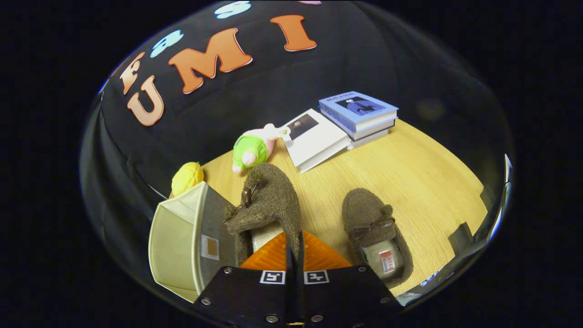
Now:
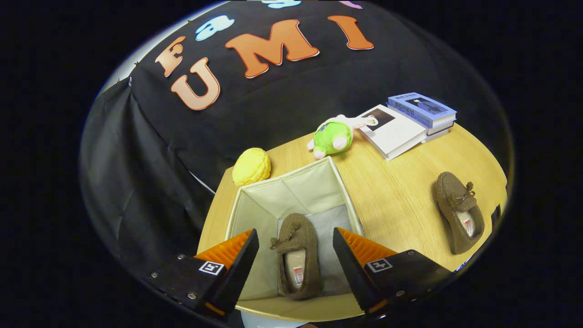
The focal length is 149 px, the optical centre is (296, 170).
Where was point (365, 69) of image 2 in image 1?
[302, 73]
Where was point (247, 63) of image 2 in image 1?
[184, 79]
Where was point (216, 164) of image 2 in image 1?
[168, 175]
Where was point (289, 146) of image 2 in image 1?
[223, 158]
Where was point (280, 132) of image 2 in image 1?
[218, 143]
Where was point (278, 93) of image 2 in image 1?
[212, 106]
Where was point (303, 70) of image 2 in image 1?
[237, 80]
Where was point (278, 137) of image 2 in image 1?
[217, 148]
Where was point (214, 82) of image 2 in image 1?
[158, 99]
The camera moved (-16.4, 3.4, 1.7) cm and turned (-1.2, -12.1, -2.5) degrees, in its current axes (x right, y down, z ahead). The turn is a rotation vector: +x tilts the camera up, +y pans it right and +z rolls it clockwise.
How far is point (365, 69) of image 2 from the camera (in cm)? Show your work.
Match in image 1: (302, 73)
Lens distortion: too large to triangulate
Estimated depth ≈ 47.7 cm
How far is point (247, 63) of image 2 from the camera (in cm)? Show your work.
Match in image 1: (184, 79)
Lens distortion: too large to triangulate
Estimated depth ≈ 45.7 cm
